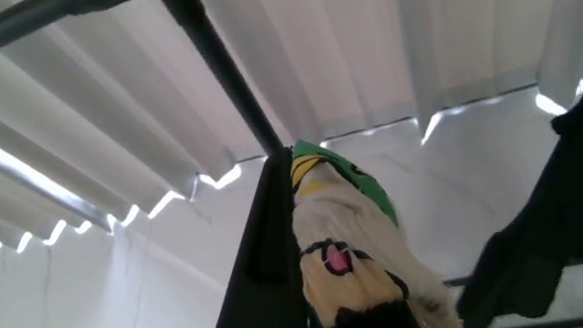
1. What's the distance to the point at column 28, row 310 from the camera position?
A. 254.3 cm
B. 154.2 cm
B
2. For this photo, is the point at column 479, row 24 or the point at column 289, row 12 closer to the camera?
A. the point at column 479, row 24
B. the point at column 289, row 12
B
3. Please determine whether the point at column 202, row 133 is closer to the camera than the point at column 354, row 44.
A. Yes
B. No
B
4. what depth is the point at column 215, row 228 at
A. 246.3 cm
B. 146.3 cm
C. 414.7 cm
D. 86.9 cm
B
